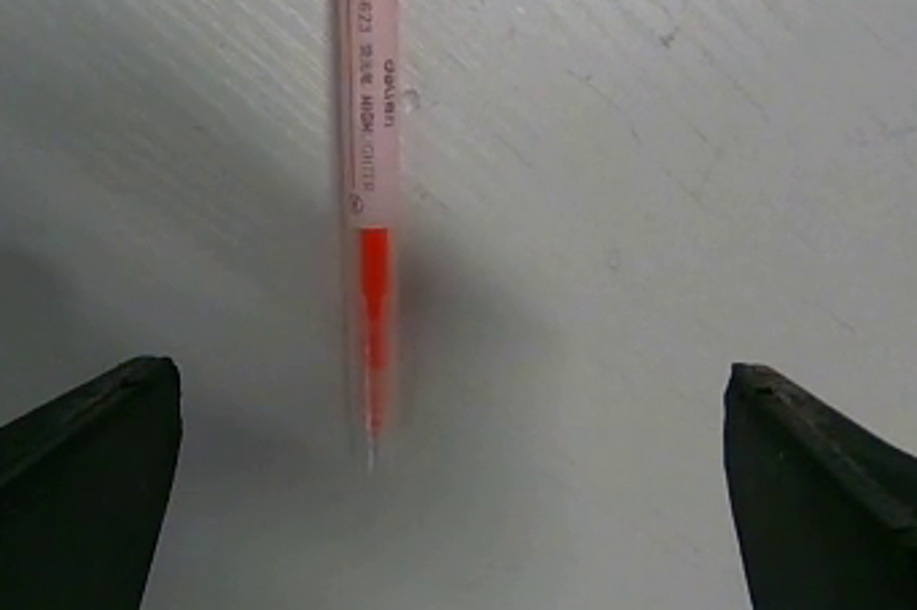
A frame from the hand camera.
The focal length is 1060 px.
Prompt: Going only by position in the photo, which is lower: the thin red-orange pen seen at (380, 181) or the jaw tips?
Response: The jaw tips.

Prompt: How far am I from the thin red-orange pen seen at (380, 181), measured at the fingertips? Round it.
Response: 2 inches.

